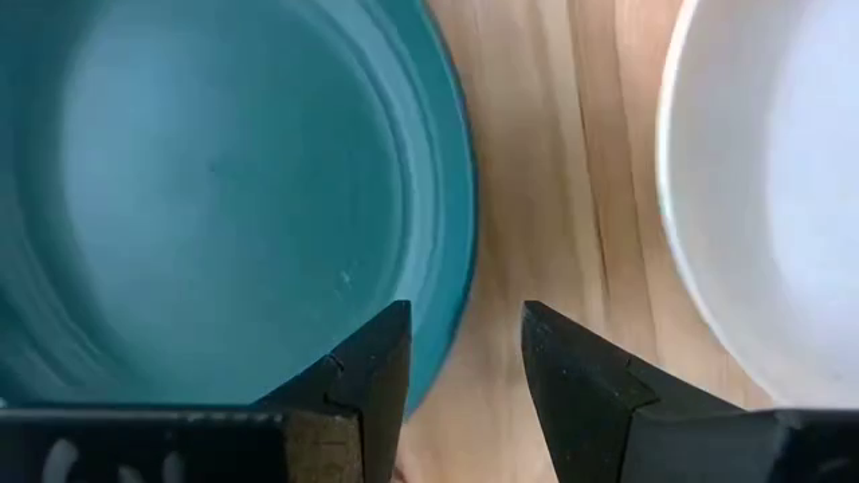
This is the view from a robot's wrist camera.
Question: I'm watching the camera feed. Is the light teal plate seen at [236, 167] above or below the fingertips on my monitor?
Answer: Above.

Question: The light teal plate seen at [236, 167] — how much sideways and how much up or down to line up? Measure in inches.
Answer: 3.2 inches to the left; 1.1 inches up.

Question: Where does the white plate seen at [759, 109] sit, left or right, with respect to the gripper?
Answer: Right.

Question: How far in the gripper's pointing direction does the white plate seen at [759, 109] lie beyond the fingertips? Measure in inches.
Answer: 1.3 inches.

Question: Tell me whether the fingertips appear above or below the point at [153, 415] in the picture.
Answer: Above.

